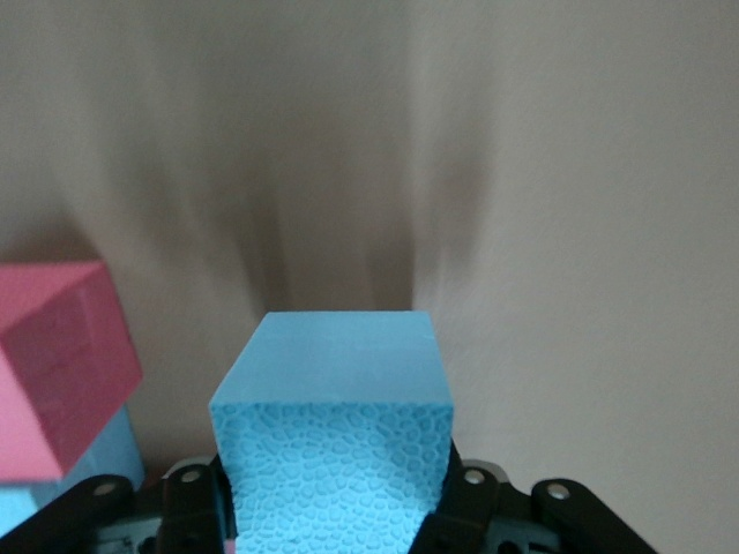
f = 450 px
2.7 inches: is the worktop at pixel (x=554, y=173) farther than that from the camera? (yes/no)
yes
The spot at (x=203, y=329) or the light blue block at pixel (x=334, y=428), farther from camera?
the spot at (x=203, y=329)
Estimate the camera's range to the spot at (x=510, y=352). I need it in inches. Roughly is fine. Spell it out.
eight inches
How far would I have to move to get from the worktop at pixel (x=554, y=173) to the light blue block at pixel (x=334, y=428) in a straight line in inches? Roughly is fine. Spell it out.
five inches
